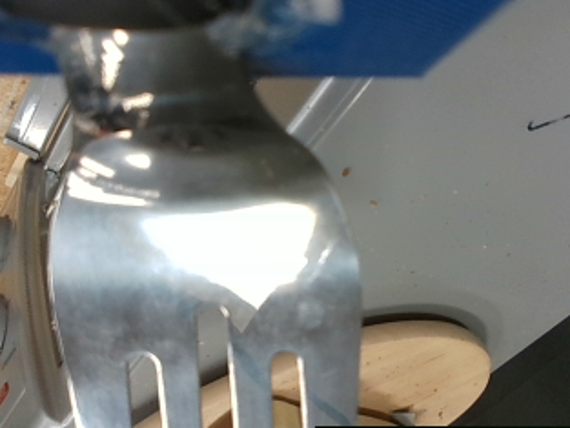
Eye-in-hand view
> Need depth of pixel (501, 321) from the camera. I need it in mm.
roughly 257 millimetres
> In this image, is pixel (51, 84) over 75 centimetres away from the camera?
nope
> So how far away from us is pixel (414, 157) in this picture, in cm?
roughly 17.8 centimetres
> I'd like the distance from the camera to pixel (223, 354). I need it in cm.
roughly 23.1 centimetres
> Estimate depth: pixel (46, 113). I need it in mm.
roughly 346 millimetres
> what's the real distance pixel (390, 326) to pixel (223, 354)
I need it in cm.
roughly 6.9 centimetres
